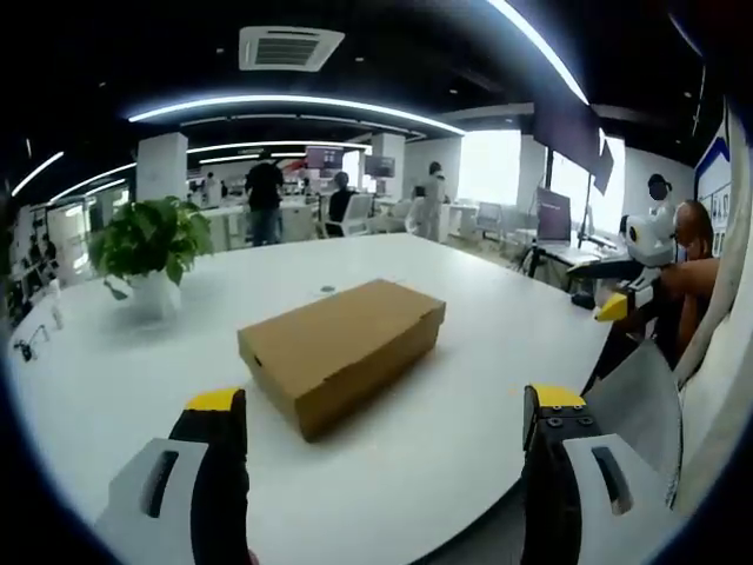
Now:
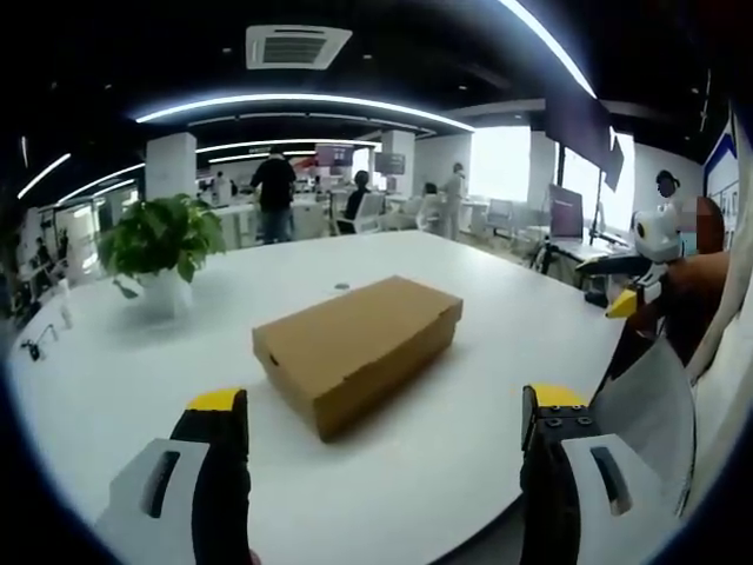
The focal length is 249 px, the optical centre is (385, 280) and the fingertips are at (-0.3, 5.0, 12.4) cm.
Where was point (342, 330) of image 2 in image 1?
[325, 332]
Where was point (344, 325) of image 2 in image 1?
[326, 327]
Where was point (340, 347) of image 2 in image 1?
[322, 349]
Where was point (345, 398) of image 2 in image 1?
[326, 399]
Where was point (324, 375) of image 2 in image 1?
[305, 376]
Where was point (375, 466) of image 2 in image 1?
[359, 466]
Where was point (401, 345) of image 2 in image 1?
[382, 347]
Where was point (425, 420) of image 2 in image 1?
[407, 421]
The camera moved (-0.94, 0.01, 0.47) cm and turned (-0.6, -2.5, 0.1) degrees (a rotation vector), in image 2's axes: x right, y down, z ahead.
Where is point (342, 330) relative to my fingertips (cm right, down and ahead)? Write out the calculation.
Same point in image 1: (325, 332)
Lens distortion: small
With the camera's turn undone = (325, 332) rotated by (0.6, 2.5, -0.1) degrees = (337, 329)
Parallax in x = 337 - 342 = -5 px, too small to triangulate
Depth ≈ 31.6 cm
Right of the camera = (x - centre x) · depth / focal length = (342 - 385) · 31.6 / 249 = -5.5 cm
Down from the camera = (y - centre y) · depth / focal length = (330 - 280) · 31.6 / 249 = 6.3 cm
From the fingertips = (right, down, depth) - fingertips = (-5.5, 6.3, 31.6) - (-0.3, 5.0, 12.4) = (-5.2, 1.3, 19.2) cm
Between the fingers? no
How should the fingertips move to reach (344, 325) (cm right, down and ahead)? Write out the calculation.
Same point in image 1: (326, 327)
Lens distortion: small
With the camera's turn undone = (326, 327) rotated by (0.6, 2.5, -0.1) degrees = (338, 324)
Parallax in x = 338 - 344 = -6 px, too small to triangulate
Depth ≈ 32.5 cm
Right of the camera ≈ -5.5 cm
Down from the camera ≈ 6.0 cm
From the fingertips = (right, down, depth) - fingertips = (-5.5, 6.0, 32.5) - (-0.3, 5.0, 12.4) = (-5.2, 1.0, 20.1) cm
Between the fingers? no
